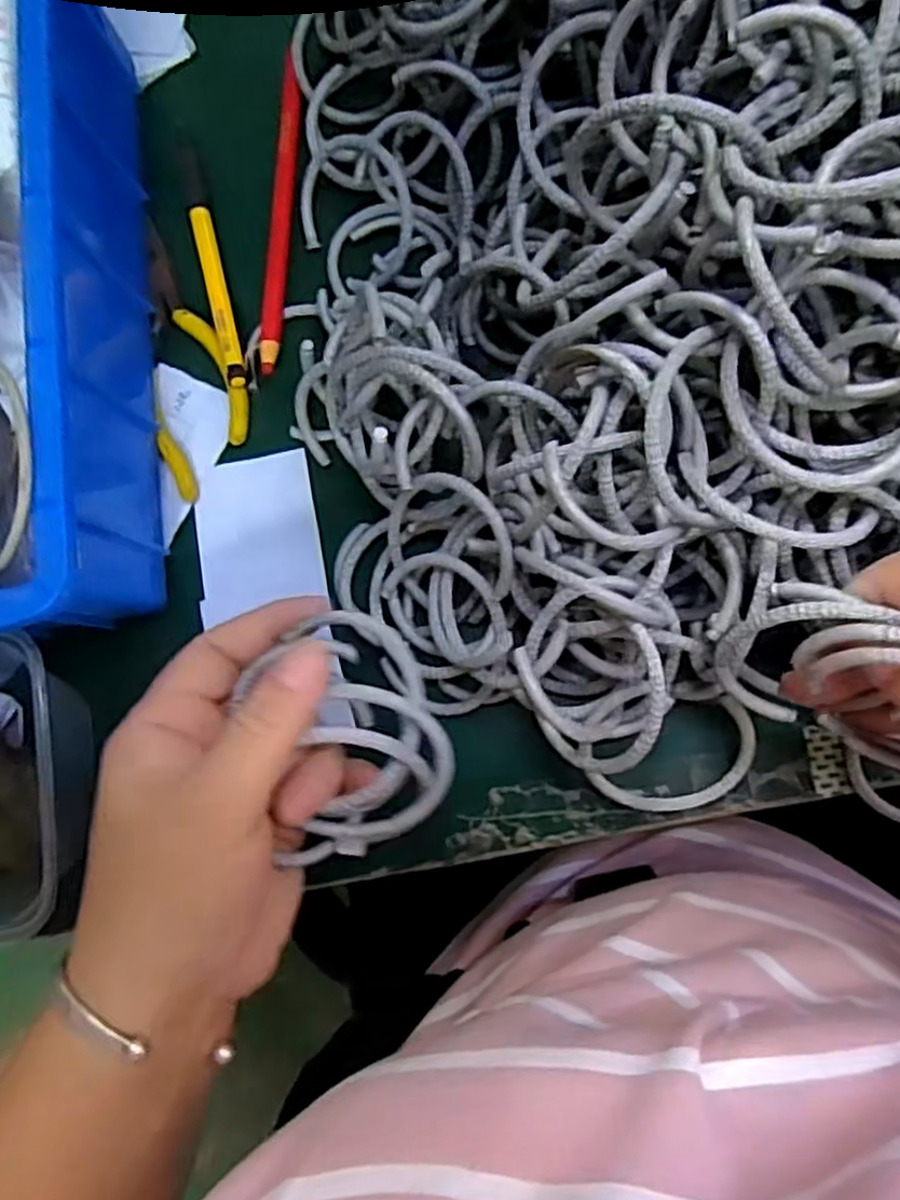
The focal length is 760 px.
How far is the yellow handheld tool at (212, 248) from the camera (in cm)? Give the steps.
Opposite edges: (182, 140), (241, 387)
Physical span parallel to the image plane ≈ 11.4 cm
Span in pixels = √((241 - 182)² + (387 - 140)²) = 254 px
Distance = focal length × physical span / span in pixels = 760 × 11.4 / 254 = 34.1 cm
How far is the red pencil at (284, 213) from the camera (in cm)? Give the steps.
Opposite edges: (294, 62), (265, 377)
Physical span parallel to the image plane ≈ 14.1 cm
Span in pixels = √((294 - 265)² + (377 - 62)²) = 316 px
Distance = focal length × physical span / span in pixels = 760 × 14.1 / 316 = 33.9 cm
